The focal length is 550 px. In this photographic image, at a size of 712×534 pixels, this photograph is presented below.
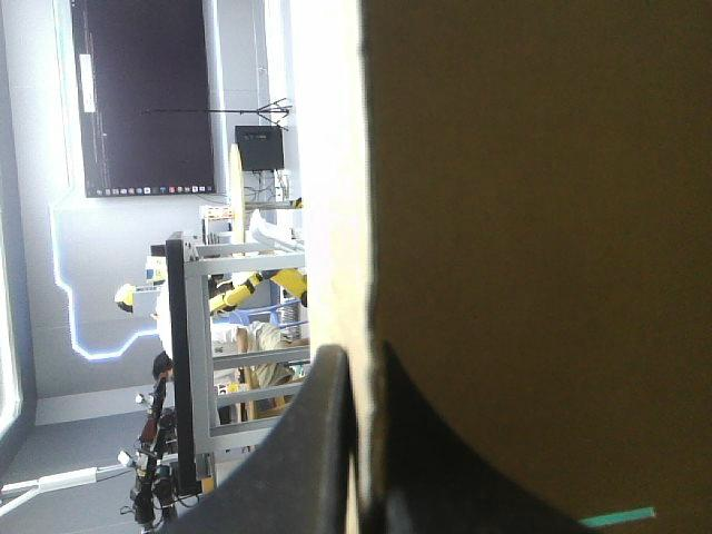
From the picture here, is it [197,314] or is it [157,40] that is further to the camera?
[157,40]

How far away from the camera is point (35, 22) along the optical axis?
2065 mm

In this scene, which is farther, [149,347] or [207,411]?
[149,347]

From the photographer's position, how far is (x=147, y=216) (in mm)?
2313

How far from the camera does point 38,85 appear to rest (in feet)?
6.884

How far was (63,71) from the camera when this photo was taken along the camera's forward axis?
212.0cm

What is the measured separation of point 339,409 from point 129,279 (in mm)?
2421

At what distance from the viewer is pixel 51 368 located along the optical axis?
2297 mm

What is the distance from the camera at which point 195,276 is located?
3.483 feet

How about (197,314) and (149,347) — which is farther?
(149,347)

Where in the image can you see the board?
[534,223]

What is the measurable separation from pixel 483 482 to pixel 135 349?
255.4cm

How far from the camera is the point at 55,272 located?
222.5 cm

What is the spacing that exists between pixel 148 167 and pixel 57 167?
330 millimetres

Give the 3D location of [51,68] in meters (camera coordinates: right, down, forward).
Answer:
(-1.135, -0.649, 2.105)

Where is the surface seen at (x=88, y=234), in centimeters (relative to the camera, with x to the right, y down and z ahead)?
(-105.9, -2.2, 223.3)

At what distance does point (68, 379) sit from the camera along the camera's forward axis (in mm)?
2327
